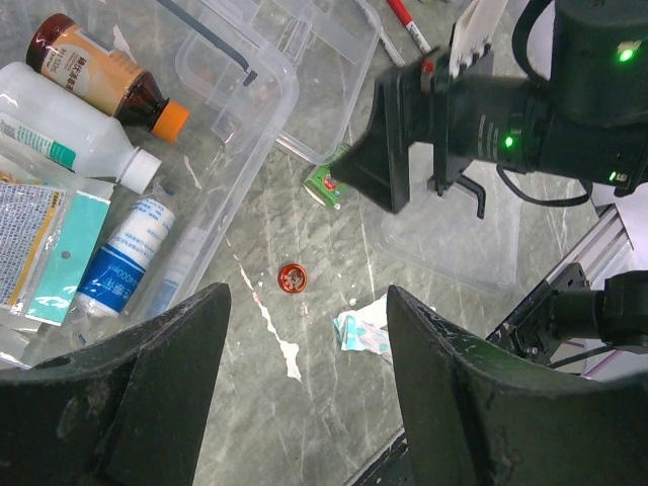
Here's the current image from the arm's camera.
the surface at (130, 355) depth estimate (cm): 7.9
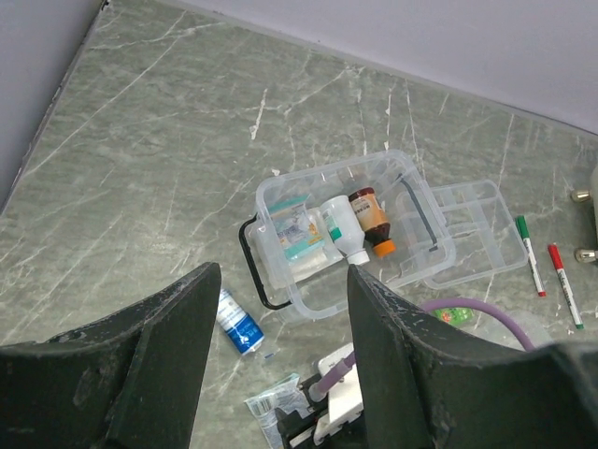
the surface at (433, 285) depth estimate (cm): 55.8
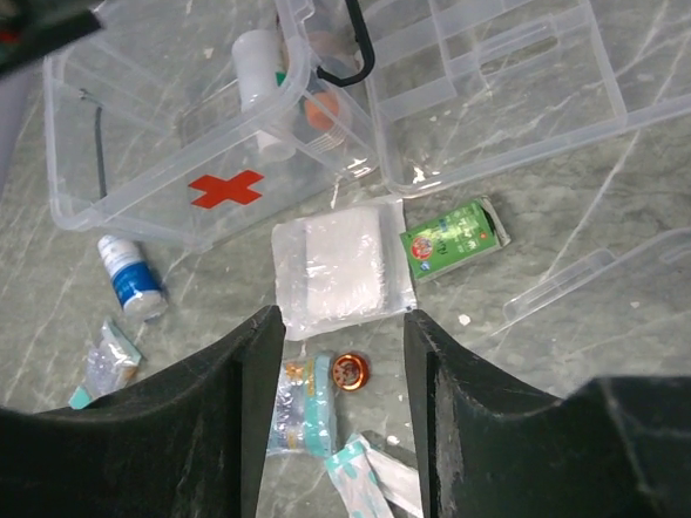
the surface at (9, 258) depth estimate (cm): 57.5
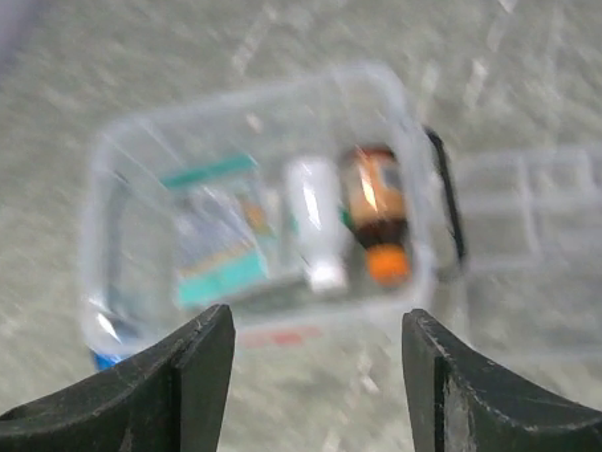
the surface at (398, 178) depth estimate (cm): 39.0
